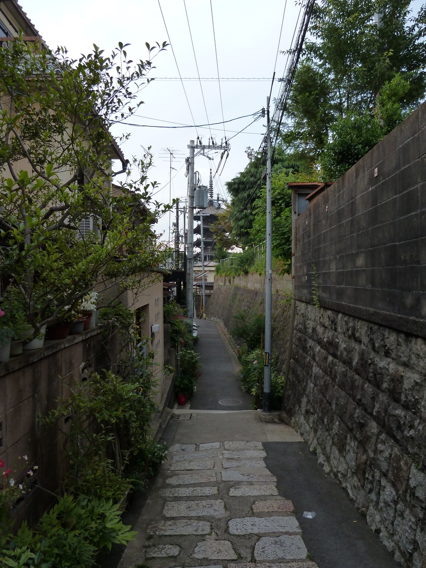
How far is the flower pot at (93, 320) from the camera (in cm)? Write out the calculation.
Edges: (95, 309), (92, 328)
Real size ≈ 24.3 cm
Apparent size = sqrt((95 - 92)^2 + (328 - 309)^2) = 19 px
Focal length ≈ 410 px
Distance = focal length * real size / apparent size = 410 * 24.3 / 19 = 524.4 cm
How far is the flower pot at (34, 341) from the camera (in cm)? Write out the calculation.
Edges: (46, 325), (23, 349)
Real size ≈ 27.3 cm
Apparent size = sqrt((46 - 23)^2 + (349 - 325)^2) = 33 px
Distance = focal length * real size / apparent size = 410 * 27.3 / 33 = 339.2 cm
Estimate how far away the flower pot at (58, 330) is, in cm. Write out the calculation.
Edges: (46, 332), (70, 329)
Real size ≈ 23.7 cm
Apparent size = sqrt((70 - 46)^2 + (332 - 329)^2) = 24 px
Distance = focal length * real size / apparent size = 410 * 23.7 / 24 = 404.9 cm
